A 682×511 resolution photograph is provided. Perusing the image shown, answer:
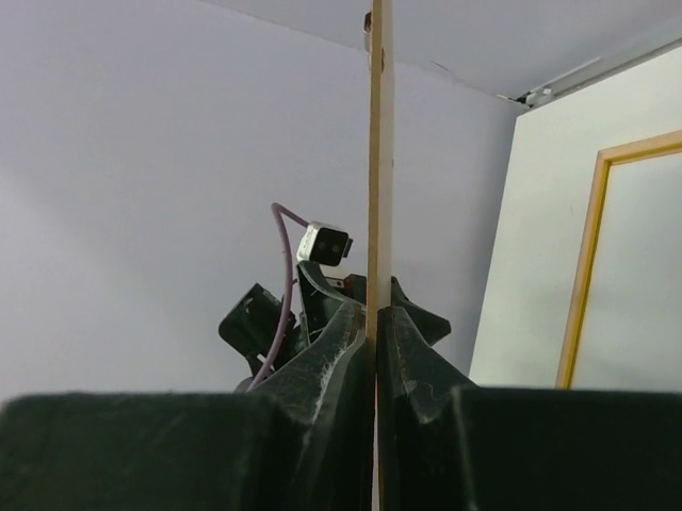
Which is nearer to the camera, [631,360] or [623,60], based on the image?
[631,360]

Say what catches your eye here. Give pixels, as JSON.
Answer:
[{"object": "board", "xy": [380, 160]}]

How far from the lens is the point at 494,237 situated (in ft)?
2.720

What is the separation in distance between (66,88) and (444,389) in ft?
2.610

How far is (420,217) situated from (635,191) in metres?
0.368

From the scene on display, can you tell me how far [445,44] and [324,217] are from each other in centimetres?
34.2

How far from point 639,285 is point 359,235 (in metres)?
0.439

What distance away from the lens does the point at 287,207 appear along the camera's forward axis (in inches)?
30.64

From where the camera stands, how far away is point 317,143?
2.579 ft

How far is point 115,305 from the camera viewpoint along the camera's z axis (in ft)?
2.385

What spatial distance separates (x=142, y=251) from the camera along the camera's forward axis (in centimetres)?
73.2

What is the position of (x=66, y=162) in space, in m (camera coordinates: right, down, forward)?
(-0.398, -0.136, 0.706)

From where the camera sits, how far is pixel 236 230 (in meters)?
0.762

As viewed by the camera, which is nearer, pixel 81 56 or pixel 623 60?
pixel 623 60

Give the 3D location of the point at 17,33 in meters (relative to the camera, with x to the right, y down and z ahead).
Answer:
(-0.454, -0.314, 0.688)

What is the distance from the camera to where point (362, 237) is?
804 millimetres

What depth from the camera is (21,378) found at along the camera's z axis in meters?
0.704
